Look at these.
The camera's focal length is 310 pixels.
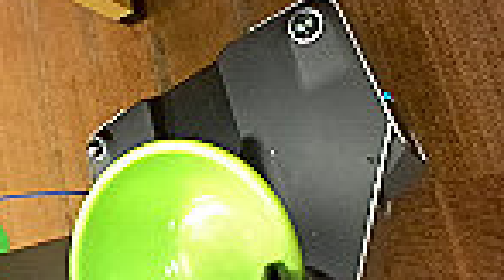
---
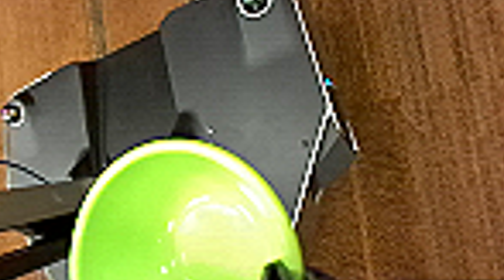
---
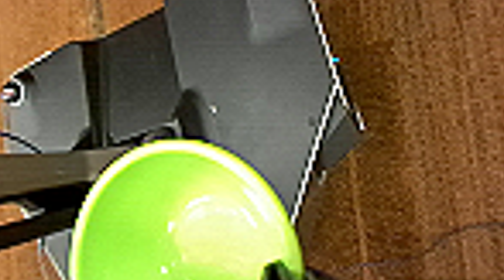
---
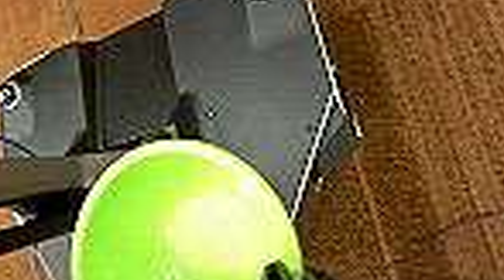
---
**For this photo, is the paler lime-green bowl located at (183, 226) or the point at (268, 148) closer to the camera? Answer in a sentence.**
That's the paler lime-green bowl located at (183, 226).

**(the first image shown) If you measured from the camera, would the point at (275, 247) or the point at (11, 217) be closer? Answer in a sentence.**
It looks like the point at (275, 247) is nearer.

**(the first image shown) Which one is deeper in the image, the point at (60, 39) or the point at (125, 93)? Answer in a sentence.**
I think the point at (60, 39).

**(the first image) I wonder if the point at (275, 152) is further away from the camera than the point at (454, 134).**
nope

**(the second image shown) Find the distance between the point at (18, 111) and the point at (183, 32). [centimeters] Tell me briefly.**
About 38.8 centimeters.

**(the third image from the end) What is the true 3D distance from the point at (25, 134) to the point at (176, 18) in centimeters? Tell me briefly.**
About 39.3 centimeters apart.

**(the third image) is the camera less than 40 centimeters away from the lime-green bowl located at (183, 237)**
yep

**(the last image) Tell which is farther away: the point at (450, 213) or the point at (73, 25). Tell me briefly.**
The point at (73, 25), I'd say.

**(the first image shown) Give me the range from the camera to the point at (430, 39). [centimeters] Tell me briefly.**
65.8 centimeters from the camera.

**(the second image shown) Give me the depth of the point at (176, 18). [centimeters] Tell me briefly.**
Around 50.3 centimeters.

